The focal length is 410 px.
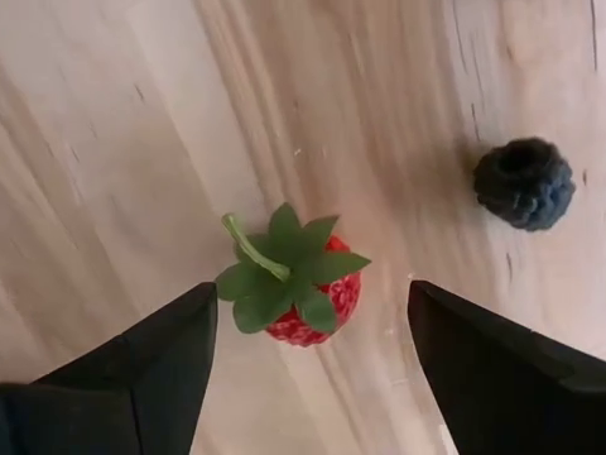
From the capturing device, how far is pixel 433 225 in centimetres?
13.0

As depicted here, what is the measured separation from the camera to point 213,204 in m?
0.120

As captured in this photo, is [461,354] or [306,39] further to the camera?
[306,39]

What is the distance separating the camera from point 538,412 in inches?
2.46

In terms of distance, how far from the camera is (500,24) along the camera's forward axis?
111 millimetres

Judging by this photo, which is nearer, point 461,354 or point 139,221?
point 461,354

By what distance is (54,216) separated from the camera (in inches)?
4.61

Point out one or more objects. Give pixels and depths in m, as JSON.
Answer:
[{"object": "dark berry", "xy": [520, 183], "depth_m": 0.107}, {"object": "red strawberry", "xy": [302, 297], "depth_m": 0.114}]

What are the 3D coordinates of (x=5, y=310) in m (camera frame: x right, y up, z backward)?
(-0.097, -0.027, -0.127)

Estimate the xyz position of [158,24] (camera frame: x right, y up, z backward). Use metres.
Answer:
(-0.037, 0.052, -0.102)

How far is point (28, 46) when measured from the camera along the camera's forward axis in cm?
10.1

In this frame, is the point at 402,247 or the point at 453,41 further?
the point at 402,247

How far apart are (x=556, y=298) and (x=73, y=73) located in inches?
6.49

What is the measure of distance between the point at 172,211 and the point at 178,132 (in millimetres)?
23

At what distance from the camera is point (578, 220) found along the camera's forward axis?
134 millimetres

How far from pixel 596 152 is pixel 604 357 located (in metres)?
0.079

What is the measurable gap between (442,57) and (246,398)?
0.417 ft

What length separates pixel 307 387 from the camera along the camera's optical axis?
148 millimetres
